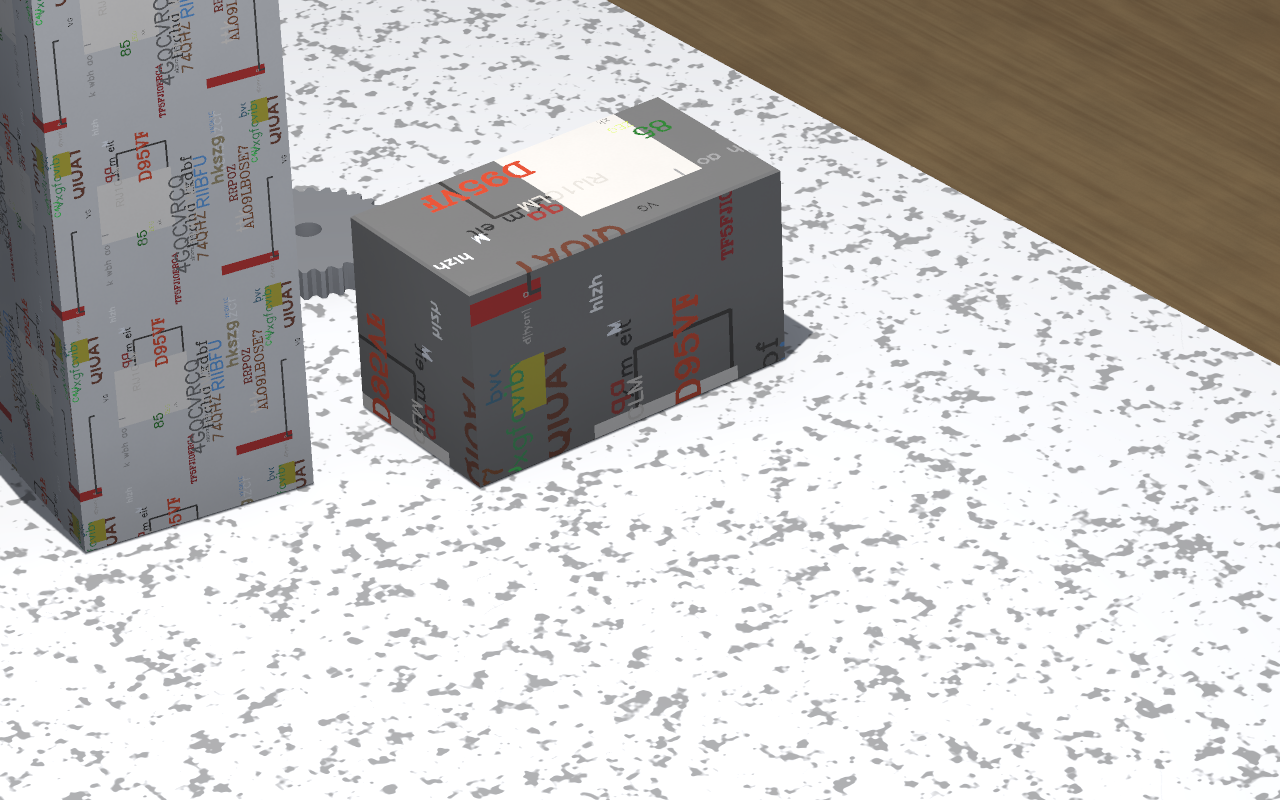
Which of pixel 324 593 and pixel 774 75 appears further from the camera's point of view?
pixel 774 75

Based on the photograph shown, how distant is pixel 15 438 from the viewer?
176.0 cm

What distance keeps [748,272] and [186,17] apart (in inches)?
8.51

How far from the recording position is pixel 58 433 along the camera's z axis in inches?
67.74

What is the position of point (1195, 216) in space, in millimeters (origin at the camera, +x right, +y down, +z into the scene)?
(325, -108, 3426)

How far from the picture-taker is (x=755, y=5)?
12.045ft

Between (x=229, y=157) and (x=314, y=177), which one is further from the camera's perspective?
(x=314, y=177)

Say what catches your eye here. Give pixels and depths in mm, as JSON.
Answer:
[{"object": "box", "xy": [569, 289], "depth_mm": 1742}]

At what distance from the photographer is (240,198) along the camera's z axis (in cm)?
169.8

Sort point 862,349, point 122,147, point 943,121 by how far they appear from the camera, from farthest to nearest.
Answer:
point 943,121, point 862,349, point 122,147

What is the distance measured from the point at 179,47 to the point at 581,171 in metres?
0.164

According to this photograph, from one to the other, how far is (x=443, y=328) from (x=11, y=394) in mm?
132

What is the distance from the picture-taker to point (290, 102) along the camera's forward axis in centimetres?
196.5

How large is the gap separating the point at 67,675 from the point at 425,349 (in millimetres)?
156

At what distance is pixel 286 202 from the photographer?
1706 millimetres

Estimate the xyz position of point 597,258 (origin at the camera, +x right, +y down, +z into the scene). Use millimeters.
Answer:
(-13, -42, 1743)

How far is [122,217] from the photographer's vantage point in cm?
168.1

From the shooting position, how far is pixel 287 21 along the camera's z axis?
2015 mm
